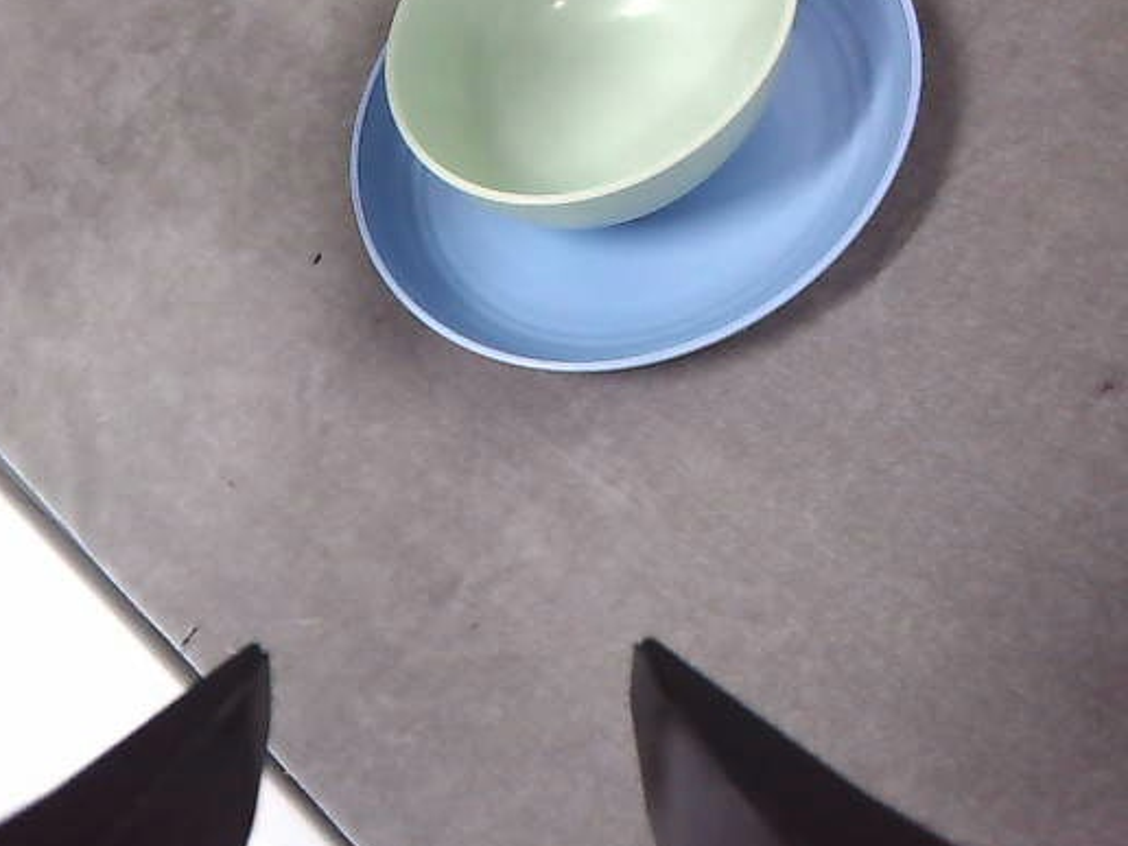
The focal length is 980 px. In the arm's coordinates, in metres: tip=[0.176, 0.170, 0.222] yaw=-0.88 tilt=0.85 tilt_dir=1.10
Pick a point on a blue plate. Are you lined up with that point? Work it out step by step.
Blue plate: pixel (650, 289)
Spot straight below the gripper: (716, 775)
Error right in the picture ≈ -0.005 m
Error up in the picture ≈ 0.160 m
Picture right, in the arm's axes = (cos(yaw), sin(yaw)) = (cos(-0.88), sin(-0.88)) = (0.637, -0.771)
Picture up, in the arm's axes = (-sin(yaw), cos(yaw)) = (0.771, 0.637)
Move = error right × picture right + error up × picture up = -0.005 × (0.637, -0.771) + 0.160 × (0.771, 0.637) = (0.120, 0.106) m
New position = tip + move = (0.176, 0.170) + (0.120, 0.106) = (0.296, 0.276) m
Length of the move = √(0.120² + 0.106²) = 0.160 m
Lined up (within 0.02 m)? 0.160 ≥ 0.02, so no
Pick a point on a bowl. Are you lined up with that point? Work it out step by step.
Bowl: pixel (582, 64)
Spot straight below the gripper: (716, 775)
Error right in the picture ≈ -0.023 m
Error up in the picture ≈ 0.258 m
Picture right, in the arm's axes = (cos(yaw), sin(yaw)) = (cos(-0.88), sin(-0.88)) = (0.637, -0.771)
Picture up, in the arm's axes = (-sin(yaw), cos(yaw)) = (0.771, 0.637)
Move = error right × picture right + error up × picture up = -0.023 × (0.637, -0.771) + 0.258 × (0.771, 0.637) = (0.184, 0.182) m
New position = tip + move = (0.176, 0.170) + (0.184, 0.182) = (0.360, 0.352) m
Length of the move = √(0.184² + 0.182²) = 0.259 m
Lined up (within 0.02 m)? 0.259 ≥ 0.02, so no
